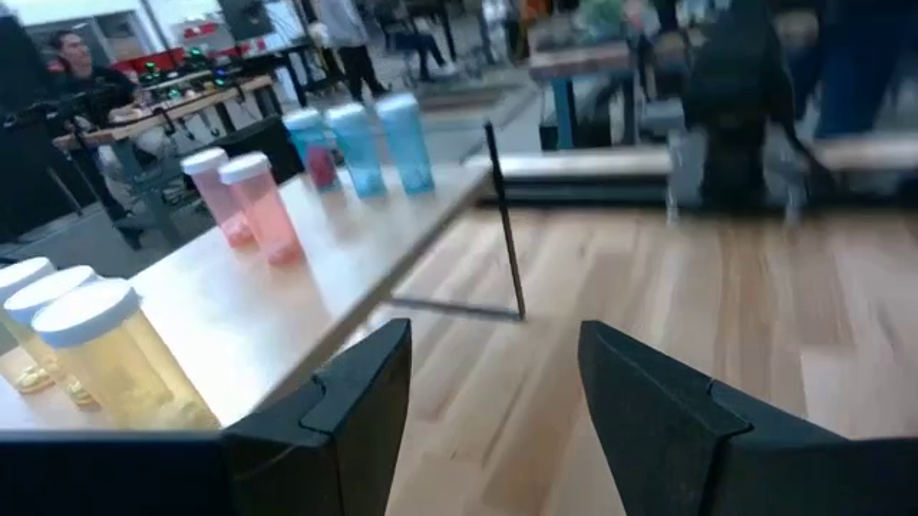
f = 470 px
[request] Find the offset of the blue bottle located at (396, 109) from the fingertip point, expressed in the gripper frame. A rough figure will do. Spell it out.
[reply] Five centimetres left, then five centimetres up, then twenty-three centimetres forward
[request] how far the pink bottle located at (247, 178) from gripper fingers
A rough figure will do. Spell it out.
[reply] Twenty centimetres
[request] How far apart sideways are the gripper tips and the white ribbed cap located at (91, 310), and in what direction? A rough figure will do. Spell it out.
[reply] Twelve centimetres left
